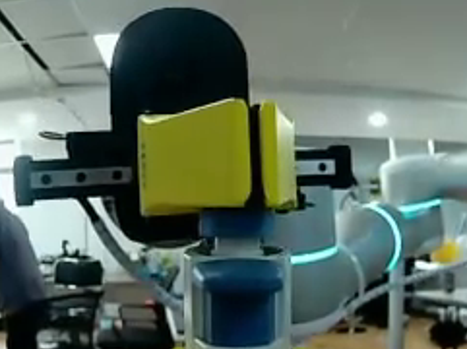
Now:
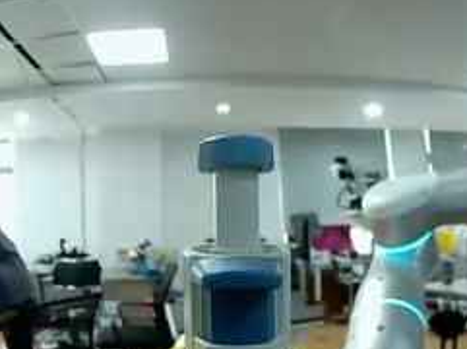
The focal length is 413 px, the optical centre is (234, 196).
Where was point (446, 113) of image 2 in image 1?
[451, 123]
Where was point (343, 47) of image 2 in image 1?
[350, 55]
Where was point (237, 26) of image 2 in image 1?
[244, 31]
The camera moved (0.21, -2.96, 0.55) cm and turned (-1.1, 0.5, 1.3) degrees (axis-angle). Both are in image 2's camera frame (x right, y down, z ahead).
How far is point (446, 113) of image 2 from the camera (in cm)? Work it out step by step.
Match in image 1: (451, 123)
Lens distortion: too large to triangulate
Estimated depth ≈ 492.8 cm
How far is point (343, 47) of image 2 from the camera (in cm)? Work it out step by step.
Match in image 1: (350, 55)
Lens distortion: too large to triangulate
Estimated depth ≈ 328.5 cm
